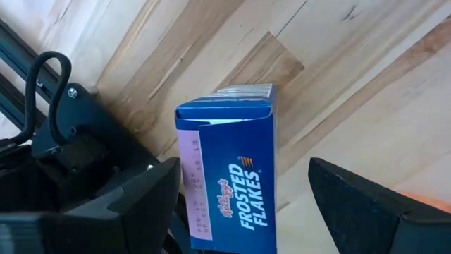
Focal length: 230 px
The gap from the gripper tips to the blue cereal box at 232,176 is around 16 mm.
